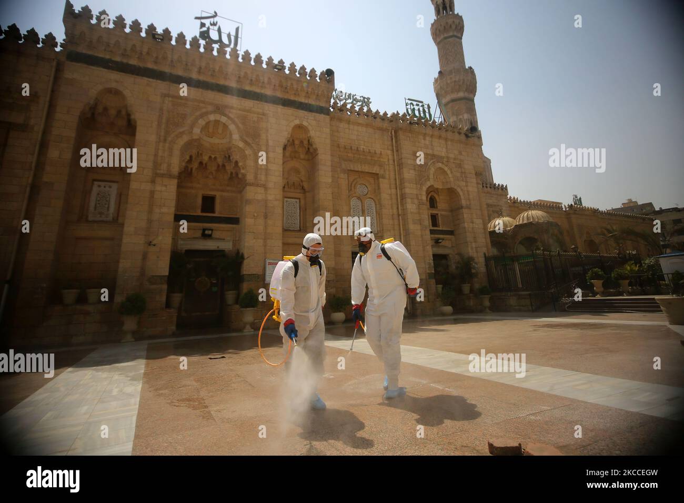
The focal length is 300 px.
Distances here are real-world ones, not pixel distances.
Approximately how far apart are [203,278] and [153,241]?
2640mm

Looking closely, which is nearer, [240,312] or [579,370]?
[579,370]

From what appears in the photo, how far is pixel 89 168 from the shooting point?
38.4 ft

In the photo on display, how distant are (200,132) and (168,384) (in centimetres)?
1125

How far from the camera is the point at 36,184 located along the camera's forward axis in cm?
999

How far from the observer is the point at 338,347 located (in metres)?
7.04

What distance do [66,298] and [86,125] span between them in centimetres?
687

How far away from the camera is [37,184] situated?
9992mm

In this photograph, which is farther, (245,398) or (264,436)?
(245,398)

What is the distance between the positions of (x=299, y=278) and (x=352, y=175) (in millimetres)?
13371

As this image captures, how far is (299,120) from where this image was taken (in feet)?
47.1

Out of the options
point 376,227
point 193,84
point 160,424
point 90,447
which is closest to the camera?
point 90,447

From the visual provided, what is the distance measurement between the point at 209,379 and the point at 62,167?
10.7 meters

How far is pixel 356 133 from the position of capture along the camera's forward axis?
1642cm

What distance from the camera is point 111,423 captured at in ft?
9.14

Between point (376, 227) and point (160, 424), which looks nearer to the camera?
point (160, 424)

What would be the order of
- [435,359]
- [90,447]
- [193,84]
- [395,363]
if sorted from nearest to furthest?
[90,447]
[395,363]
[435,359]
[193,84]

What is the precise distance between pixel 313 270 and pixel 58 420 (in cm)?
292

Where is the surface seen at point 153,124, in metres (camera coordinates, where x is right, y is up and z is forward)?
(-7.40, 5.00, 11.73)

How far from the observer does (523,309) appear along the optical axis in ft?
47.3

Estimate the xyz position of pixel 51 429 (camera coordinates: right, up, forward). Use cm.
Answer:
(-261, -160, 268)

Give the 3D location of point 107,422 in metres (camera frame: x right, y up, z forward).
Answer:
(-2.22, -1.61, 2.81)

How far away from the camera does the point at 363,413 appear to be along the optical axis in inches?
113
